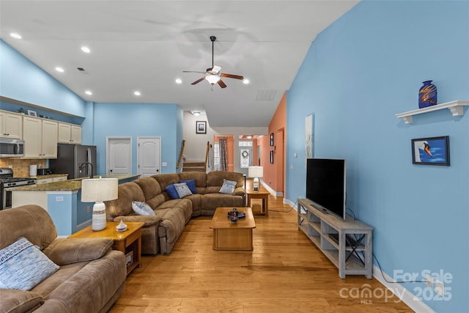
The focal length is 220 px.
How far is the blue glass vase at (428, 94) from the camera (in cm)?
182.5
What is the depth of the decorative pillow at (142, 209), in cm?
337.3
